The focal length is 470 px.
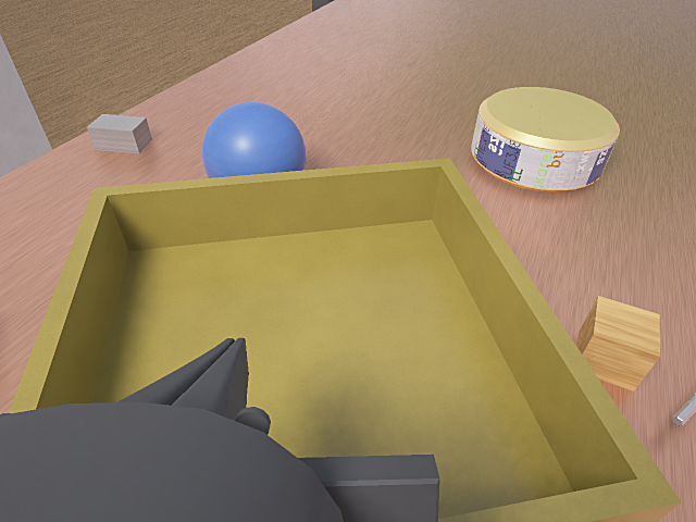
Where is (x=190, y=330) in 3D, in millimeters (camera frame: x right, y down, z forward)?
(-68, 30, 203)

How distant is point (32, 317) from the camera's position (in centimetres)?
21.1

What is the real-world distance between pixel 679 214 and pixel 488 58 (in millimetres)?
263

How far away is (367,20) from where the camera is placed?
55.5 centimetres

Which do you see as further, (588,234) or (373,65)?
(373,65)

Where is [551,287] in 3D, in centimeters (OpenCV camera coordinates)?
(9.9, 1.3, 23.0)

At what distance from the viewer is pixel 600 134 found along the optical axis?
0.900ft

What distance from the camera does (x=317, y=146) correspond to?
33.0 centimetres

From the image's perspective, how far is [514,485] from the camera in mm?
156

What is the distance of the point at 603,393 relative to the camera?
0.144m

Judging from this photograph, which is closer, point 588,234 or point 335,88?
point 588,234

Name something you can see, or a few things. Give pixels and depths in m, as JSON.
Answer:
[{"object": "can", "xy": [544, 138], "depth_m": 0.270}, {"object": "ball", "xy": [252, 143], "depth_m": 0.235}, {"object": "cube", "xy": [620, 342], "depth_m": 0.177}, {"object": "tray", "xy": [350, 333], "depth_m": 0.203}, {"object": "block", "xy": [120, 133], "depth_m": 0.310}]

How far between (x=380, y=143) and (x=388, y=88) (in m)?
0.097

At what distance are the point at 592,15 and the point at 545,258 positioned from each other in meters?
0.494

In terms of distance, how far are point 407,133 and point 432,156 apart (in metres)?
0.036

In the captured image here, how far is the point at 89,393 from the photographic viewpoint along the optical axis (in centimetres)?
17.5

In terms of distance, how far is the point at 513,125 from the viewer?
0.921 ft

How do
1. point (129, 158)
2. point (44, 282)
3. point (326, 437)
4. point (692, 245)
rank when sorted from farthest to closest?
1. point (129, 158)
2. point (692, 245)
3. point (44, 282)
4. point (326, 437)
